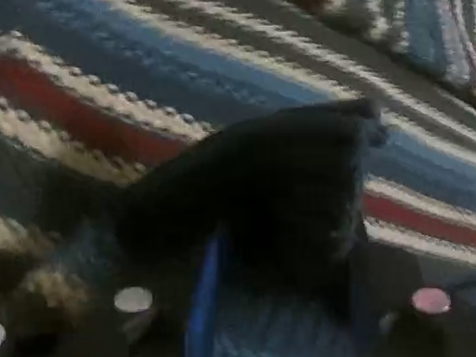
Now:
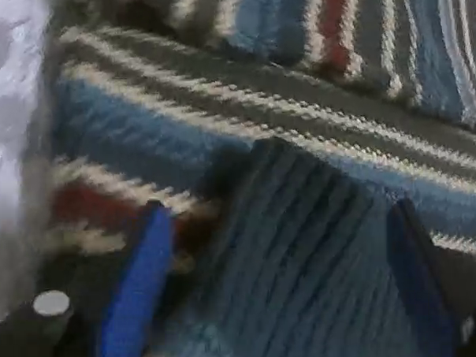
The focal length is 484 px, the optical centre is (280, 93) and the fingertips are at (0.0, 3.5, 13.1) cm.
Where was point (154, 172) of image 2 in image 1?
[97, 66]
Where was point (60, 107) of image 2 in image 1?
out of view
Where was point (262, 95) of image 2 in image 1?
[234, 11]
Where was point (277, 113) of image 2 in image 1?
[247, 31]
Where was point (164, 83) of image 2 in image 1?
out of view
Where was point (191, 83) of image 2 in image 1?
out of view
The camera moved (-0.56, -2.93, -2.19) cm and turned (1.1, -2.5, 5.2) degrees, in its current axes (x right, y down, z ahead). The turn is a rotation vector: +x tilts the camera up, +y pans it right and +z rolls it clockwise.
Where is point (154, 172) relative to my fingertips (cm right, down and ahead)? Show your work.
Same point in image 1: (97, 66)
Lens distortion: large, but it has little effect on this depth
Without the rotation = (97, 66) rotated by (-1.1, 2.5, -5.2) degrees = (120, 91)
Shift in y = 91 − 172 = -81 px
Pixels from centre = 91 − 93 = -2 px
Depth = (focal length × move down − pixels from centre × move ahead) / shift = (484 × (-2.93) − (-2) × (-2.19)) / (-81) = (-1418.12 − 4.38) / (-81) = -1422.5 / (-81) = 17.6 cm
Right of the camera ≈ -4.7 cm
Down from the camera ≈ 3.0 cm
From the fingertips = (right, down, depth) − fingertips = (-4.7, 3.0, 17.6) − (0.0, 3.5, 13.1) = (-4.7, -0.5, 4.5) cm
Between the fingers? no
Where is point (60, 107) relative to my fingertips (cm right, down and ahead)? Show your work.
Same point in image 1: out of view, so can't triangulate
Estimated depth ≈ 15.8 cm
Right of the camera ≈ -7.8 cm
Down from the camera ≈ 0.5 cm
From the fingertips = (right, down, depth) − fingertips = (-7.8, 0.5, 15.8) − (0.0, 3.5, 13.1) = (-7.8, -3.0, 2.7) cm
Between the fingers? no
